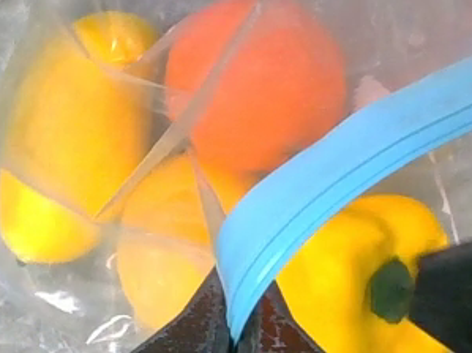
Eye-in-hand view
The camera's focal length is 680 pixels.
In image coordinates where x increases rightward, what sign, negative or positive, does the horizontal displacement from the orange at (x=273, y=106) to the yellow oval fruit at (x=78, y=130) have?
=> Negative.
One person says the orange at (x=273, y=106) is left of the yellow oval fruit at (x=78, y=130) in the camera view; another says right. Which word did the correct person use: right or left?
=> Right.
